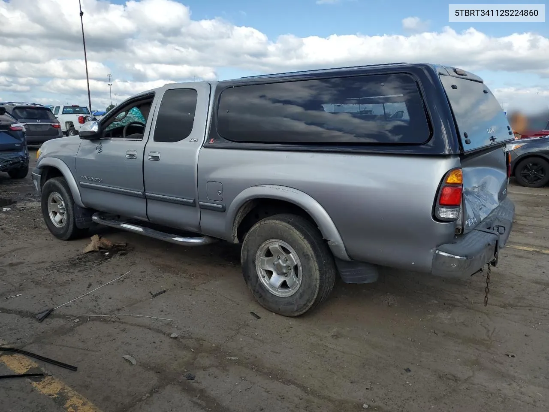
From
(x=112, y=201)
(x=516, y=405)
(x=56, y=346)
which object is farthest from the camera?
(x=112, y=201)

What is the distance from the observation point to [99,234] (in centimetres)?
603

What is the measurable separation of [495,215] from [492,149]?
0.57 meters

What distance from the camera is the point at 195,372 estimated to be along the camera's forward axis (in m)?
2.93

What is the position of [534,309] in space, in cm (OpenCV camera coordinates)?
(227, 90, 380)

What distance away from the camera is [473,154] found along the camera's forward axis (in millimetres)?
3258

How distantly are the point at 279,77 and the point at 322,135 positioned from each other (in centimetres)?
76

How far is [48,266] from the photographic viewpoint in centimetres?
488

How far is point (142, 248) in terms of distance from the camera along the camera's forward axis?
5527 mm

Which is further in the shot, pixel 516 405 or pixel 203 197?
pixel 203 197

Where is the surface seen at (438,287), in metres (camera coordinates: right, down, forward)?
(1.62, 0.80, 4.29)

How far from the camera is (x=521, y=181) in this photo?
10.3 m

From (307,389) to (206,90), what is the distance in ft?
9.30

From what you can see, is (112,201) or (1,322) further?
(112,201)

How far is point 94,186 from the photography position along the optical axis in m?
5.12

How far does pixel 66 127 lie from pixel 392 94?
2391 cm

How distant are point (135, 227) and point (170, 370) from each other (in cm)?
220

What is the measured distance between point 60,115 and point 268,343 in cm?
2407

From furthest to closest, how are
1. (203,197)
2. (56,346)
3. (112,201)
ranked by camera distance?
(112,201)
(203,197)
(56,346)

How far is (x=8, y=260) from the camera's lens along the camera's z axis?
5109 mm

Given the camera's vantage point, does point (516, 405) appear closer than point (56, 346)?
Yes

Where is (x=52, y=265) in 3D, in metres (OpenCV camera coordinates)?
(-2.49, 0.67, 4.92)

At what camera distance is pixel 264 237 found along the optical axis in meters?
3.69
